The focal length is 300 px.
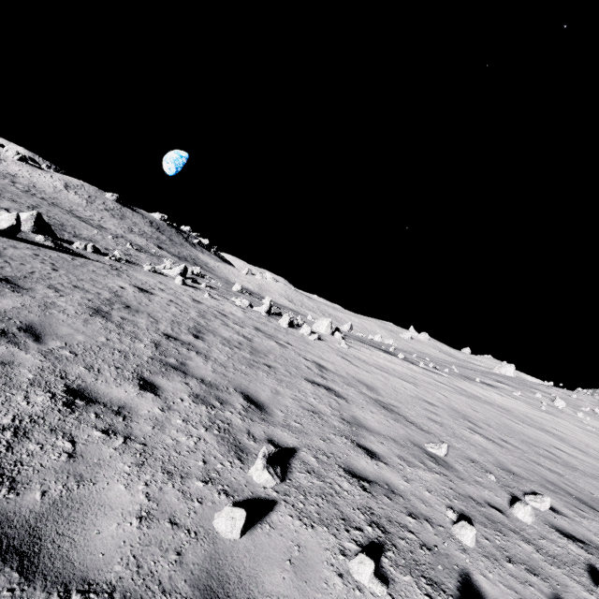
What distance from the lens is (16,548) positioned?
80.7 inches

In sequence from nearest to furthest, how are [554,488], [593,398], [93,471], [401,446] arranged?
[93,471]
[401,446]
[554,488]
[593,398]

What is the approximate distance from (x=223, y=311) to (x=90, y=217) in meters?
53.6

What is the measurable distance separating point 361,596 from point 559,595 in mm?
2967

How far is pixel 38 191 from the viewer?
2201 inches

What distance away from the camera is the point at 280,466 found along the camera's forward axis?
412 cm

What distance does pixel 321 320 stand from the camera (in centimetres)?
2116

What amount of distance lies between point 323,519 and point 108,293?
10056mm

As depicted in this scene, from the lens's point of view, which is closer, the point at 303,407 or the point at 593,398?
the point at 303,407

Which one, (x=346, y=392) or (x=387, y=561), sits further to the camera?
(x=346, y=392)

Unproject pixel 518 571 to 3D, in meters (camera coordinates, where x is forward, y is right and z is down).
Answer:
(3.83, 2.81, 3.48)

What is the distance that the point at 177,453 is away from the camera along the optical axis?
360cm

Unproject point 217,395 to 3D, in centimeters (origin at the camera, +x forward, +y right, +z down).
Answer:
(560, -153, 179)

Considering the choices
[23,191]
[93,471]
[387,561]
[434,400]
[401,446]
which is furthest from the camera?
[23,191]

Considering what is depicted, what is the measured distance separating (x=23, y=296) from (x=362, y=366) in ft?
39.3

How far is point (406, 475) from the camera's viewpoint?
5.24 m

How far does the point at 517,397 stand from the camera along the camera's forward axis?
1991cm

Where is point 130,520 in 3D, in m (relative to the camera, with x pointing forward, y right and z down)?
(2.55, -1.44, 1.89)

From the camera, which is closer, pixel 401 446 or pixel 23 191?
pixel 401 446

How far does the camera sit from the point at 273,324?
1739 cm

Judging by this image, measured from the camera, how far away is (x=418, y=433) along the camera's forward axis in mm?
7660

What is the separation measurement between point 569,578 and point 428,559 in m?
2.43

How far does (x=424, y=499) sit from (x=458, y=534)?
673 millimetres
